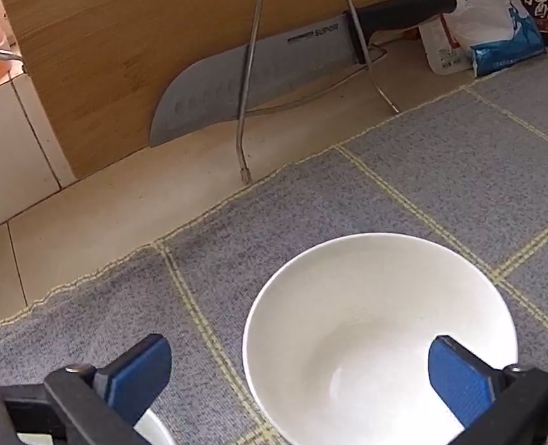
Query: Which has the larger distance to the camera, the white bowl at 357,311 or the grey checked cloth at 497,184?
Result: The grey checked cloth
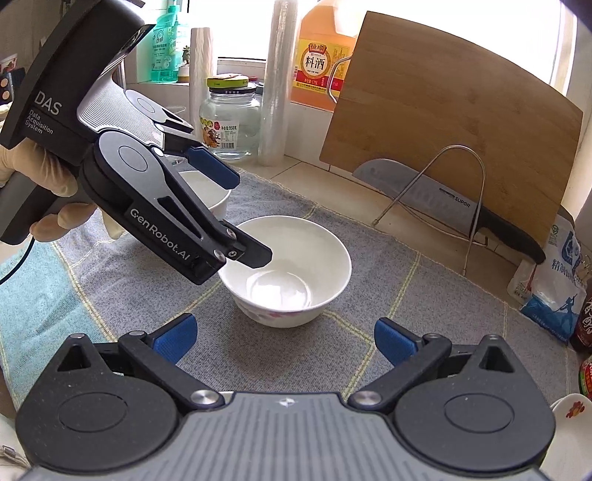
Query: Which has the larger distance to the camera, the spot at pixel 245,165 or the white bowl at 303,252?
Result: The spot at pixel 245,165
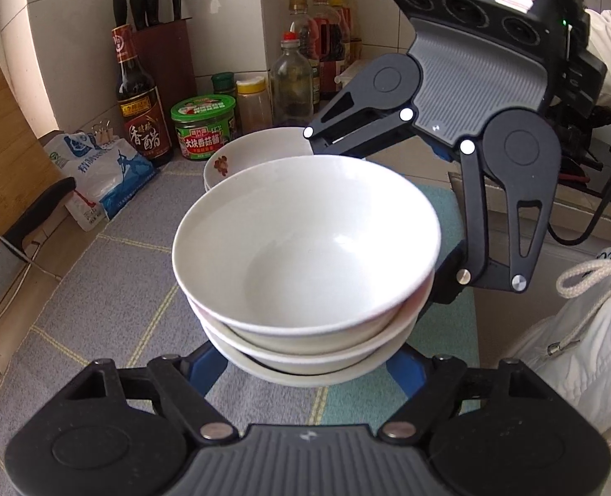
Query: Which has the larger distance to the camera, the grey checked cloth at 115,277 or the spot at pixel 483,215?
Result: The grey checked cloth at 115,277
